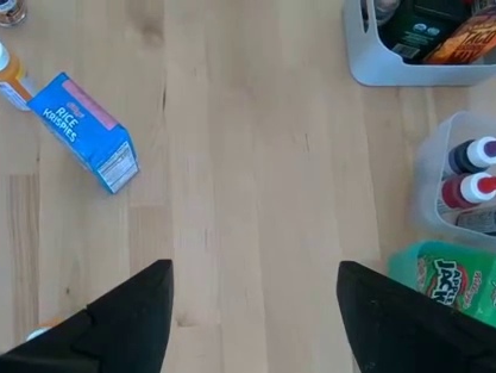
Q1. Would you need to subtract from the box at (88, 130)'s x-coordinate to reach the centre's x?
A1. no

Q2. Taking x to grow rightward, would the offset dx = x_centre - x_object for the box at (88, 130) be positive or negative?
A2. positive

